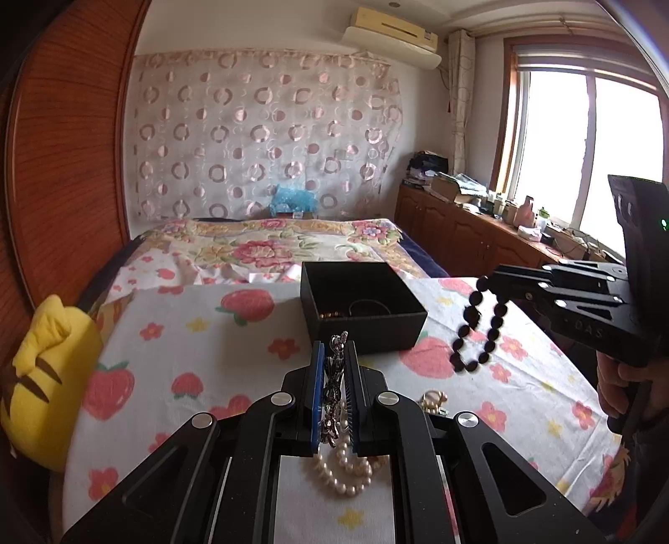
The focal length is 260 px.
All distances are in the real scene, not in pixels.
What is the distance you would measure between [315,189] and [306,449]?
219.0 cm

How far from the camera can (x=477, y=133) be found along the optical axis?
167.1 centimetres

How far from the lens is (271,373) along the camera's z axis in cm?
25.1

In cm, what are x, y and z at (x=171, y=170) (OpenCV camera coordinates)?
(-129.4, -90.7, 160.4)

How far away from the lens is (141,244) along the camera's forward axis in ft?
3.043

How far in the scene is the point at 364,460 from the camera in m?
0.173

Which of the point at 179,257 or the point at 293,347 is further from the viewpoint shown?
the point at 179,257

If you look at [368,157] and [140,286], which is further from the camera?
[368,157]

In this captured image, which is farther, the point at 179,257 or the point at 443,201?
the point at 443,201

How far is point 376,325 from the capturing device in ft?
0.871

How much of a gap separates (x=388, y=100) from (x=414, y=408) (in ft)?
7.831

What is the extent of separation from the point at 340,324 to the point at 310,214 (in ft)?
5.910

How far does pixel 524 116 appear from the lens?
1.288 metres

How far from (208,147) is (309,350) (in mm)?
1991

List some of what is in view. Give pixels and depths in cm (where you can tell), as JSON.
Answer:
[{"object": "silver ornament", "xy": [335, 377], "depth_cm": 11.3}, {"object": "black box", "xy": [361, 310]}]

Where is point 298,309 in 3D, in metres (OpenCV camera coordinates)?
(-0.049, 0.034, 0.350)

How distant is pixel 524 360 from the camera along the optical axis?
0.295 metres

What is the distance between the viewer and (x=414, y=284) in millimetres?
451
